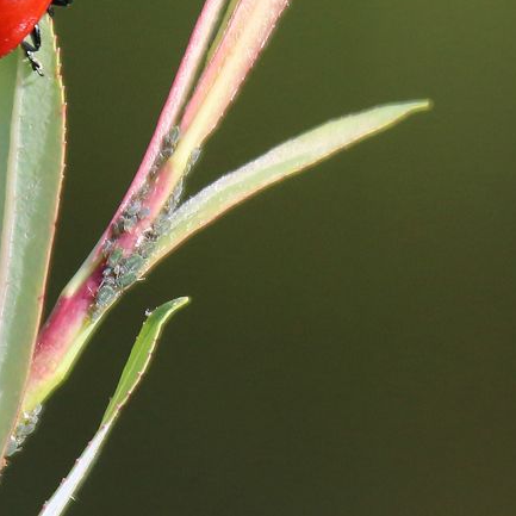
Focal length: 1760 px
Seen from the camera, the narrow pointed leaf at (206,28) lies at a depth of 9.1 cm.
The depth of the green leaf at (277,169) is 9.1 cm.
